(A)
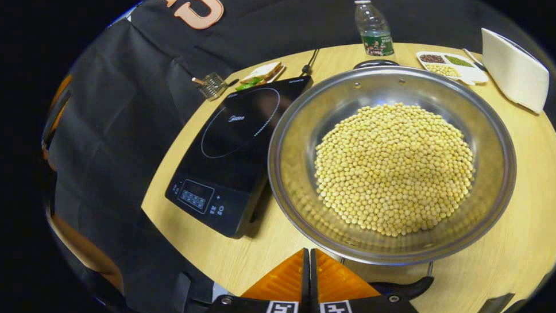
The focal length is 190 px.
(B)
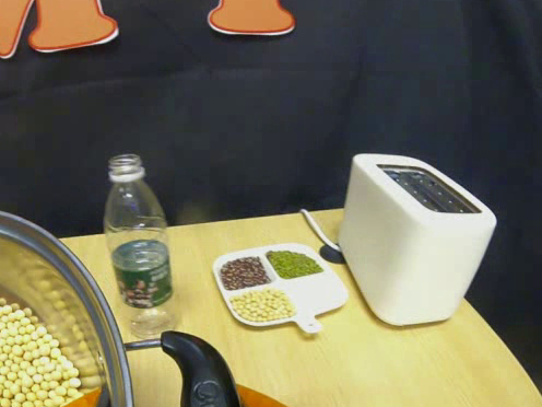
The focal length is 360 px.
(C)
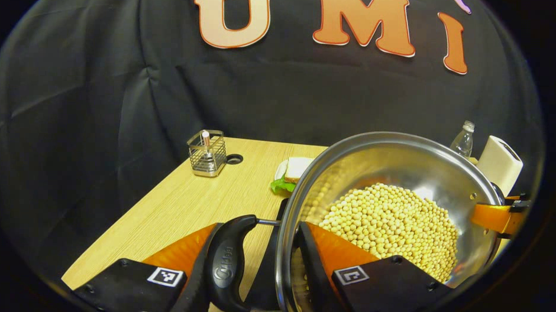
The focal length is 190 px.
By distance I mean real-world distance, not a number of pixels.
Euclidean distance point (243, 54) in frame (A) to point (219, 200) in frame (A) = 86.3 cm.
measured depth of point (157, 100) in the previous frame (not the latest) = 57.6 cm.
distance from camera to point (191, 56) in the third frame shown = 52.6 cm.
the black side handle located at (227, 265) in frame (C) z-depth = 8.8 cm.
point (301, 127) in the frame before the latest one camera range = 68.0 cm.
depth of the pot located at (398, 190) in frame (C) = 20.9 cm.
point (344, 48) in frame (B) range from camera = 63.7 cm.
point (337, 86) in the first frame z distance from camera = 23.5 cm.
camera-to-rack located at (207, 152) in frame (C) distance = 40.3 cm.
